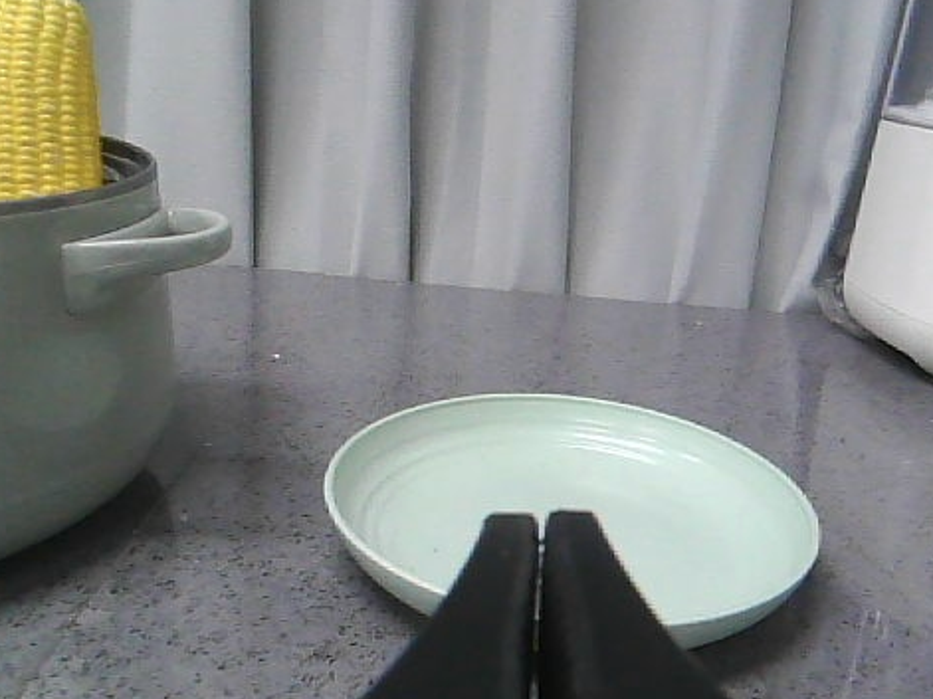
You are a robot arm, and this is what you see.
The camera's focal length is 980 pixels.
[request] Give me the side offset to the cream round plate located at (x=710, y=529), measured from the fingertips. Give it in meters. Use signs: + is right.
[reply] 0.073
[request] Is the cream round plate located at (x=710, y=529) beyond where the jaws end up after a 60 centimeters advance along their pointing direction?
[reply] No
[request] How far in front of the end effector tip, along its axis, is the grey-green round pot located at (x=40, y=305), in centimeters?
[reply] 20.5
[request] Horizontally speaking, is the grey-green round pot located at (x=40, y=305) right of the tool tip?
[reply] No
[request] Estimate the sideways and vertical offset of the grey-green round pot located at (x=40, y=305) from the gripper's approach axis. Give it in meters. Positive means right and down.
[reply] [-0.162, 0.034]
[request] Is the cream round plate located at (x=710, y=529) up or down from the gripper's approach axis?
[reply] down
